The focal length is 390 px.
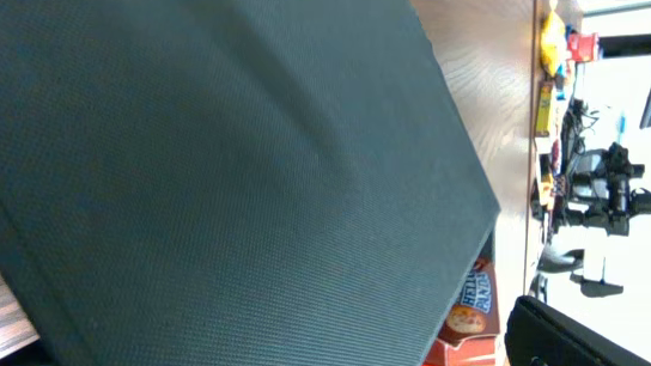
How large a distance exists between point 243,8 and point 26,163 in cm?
7.1

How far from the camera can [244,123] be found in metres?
0.105

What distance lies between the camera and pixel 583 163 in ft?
5.480

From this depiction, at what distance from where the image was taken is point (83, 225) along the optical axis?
2.85 inches

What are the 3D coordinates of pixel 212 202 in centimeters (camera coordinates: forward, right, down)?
(9.3, -2.7, 0.5)

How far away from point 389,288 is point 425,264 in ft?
0.085

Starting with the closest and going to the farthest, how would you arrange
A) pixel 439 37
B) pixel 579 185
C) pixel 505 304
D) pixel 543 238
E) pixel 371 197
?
pixel 371 197 < pixel 439 37 < pixel 505 304 < pixel 543 238 < pixel 579 185

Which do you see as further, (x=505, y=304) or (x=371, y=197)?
(x=505, y=304)

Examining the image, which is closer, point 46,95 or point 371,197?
point 46,95

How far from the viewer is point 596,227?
1.400 meters

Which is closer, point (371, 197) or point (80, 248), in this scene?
point (80, 248)

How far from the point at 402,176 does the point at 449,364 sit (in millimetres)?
99

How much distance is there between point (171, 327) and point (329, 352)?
0.046 metres

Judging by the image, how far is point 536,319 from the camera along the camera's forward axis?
8.1 cm

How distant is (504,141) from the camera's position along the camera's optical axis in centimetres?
61.6

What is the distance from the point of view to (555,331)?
0.242 ft

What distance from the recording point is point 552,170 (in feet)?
3.600

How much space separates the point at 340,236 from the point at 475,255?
0.092 m

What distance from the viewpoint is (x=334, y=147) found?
0.422 feet

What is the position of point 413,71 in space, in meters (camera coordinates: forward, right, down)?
(0.184, 0.042, -0.053)

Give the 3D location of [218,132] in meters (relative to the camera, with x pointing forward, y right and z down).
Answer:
(0.098, -0.027, -0.013)

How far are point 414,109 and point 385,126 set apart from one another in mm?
29

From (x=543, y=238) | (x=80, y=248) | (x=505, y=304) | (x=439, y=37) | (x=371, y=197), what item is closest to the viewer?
(x=80, y=248)
